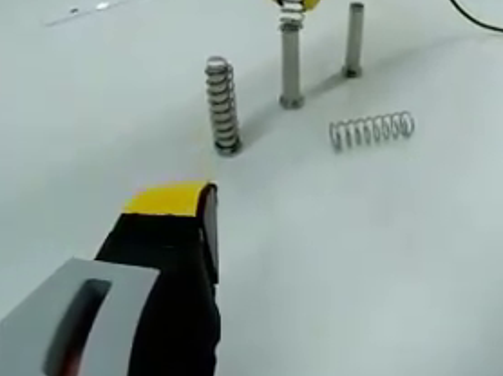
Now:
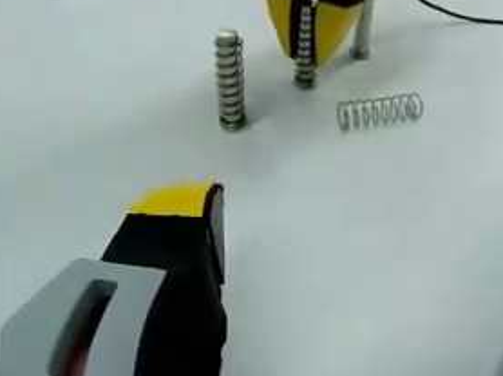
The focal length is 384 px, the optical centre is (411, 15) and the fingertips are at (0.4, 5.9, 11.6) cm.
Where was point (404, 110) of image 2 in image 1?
[396, 128]
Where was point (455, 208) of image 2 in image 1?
[450, 224]
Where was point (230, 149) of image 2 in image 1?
[225, 171]
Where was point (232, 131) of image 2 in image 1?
[227, 155]
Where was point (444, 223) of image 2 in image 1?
[440, 239]
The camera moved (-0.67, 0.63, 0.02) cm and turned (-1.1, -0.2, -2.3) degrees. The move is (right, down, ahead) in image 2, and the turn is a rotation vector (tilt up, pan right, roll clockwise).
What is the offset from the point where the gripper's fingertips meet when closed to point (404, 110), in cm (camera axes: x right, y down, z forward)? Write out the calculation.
Match in image 1: (396, 128)
Lens distortion: small
Corrected for the turn = (396, 128) rotated by (1.1, 0.2, 2.3) degrees = (393, 119)
Parallax in x = 393 − 404 = -11 px
Pixels from centre = 393 − 411 = -18 px
Depth = (focal length × move right − pixels from centre × move ahead) ÷ parallax = (384 × (-0.67) − (-18) × 0.02) ÷ (-11) = (-257.28 − (-0.36)) ÷ (-11) = -256.92 ÷ (-11) = 23.4 cm
Right of the camera = (x − centre x) × depth ÷ focal length = (404 − 411) × 23.4 ÷ 384 = -0.4 cm
Down from the camera = (y − centre y) × depth ÷ focal length = (110 − 15) × 23.4 ÷ 384 = 5.8 cm
Offset = (right, down, depth) − fingertips = (-0.4, 5.8, 23.4) − (0.4, 5.9, 11.6) = (-0.8, -0.1, 11.8) cm
Would closing now pinch that exact spot? no
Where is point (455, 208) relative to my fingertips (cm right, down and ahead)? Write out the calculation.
Match in image 1: (450, 224)
Lens distortion: too large to triangulate
Depth ≈ 16.9 cm
Right of the camera ≈ 2.1 cm
Down from the camera ≈ 9.4 cm
Offset = (right, down, depth) − fingertips = (2.1, 9.4, 16.9) − (0.4, 5.9, 11.6) = (1.7, 3.5, 5.3) cm
Would closing now pinch that exact spot? no
